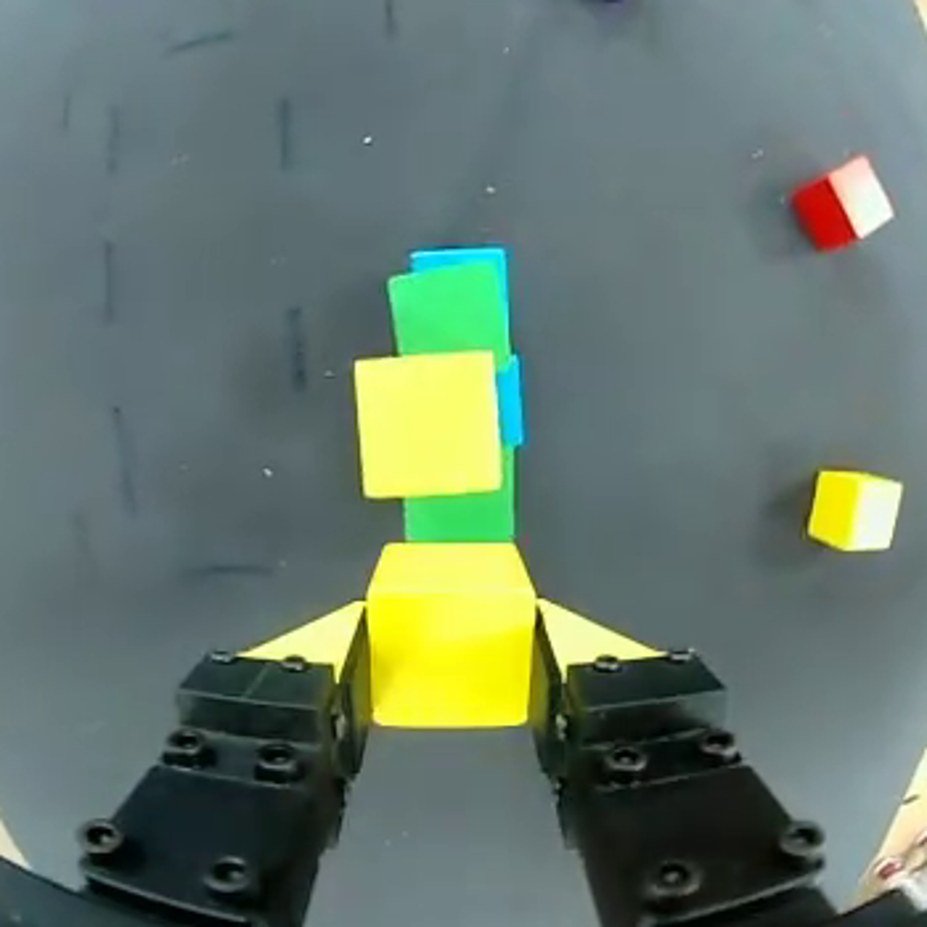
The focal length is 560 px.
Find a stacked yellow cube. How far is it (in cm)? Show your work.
Location: (430, 422)
Opposite edges: (423, 357), (433, 497)
Span in pixels = sqrt((433 - 423)^2 + (497 - 357)^2) = 140 px
True span: about 3.0 cm
Distance from the camera = focal length * true span / span in pixels = 560 * 3.0 / 140 = 12.0 cm
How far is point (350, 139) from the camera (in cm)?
20.3
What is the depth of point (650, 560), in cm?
21.2
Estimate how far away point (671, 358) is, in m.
0.208
